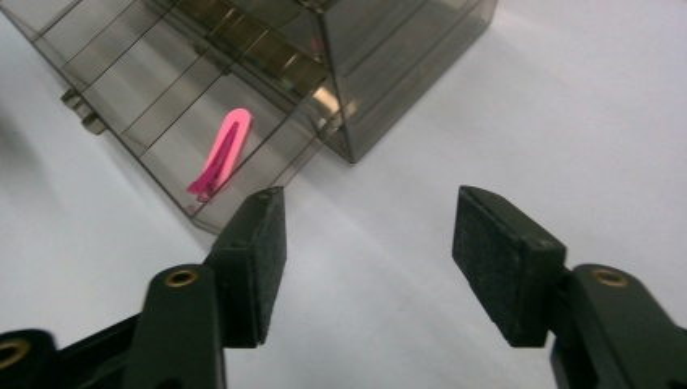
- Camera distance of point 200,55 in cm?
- 25.7 cm.
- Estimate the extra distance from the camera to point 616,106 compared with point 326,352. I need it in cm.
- 2.8 cm.
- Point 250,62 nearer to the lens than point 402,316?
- Nope.
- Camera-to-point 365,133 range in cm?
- 18.7 cm.
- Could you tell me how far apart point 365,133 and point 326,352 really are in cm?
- 11.0 cm.
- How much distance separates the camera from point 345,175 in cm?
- 20.0 cm.
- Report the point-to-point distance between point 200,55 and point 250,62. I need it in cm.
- 4.4 cm.
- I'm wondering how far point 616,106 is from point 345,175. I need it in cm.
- 15.4 cm.
